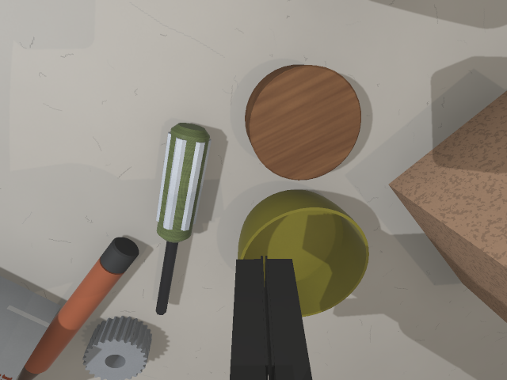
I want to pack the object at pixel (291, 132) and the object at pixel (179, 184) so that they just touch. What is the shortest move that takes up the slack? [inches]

About 0.7 inches

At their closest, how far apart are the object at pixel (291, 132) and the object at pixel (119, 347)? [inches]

About 5.6 inches

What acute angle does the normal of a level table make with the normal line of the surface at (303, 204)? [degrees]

About 90°

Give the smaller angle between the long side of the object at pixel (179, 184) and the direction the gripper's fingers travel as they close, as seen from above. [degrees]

About 76°

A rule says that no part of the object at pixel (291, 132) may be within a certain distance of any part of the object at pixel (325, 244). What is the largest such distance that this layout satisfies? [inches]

About 0.5 inches

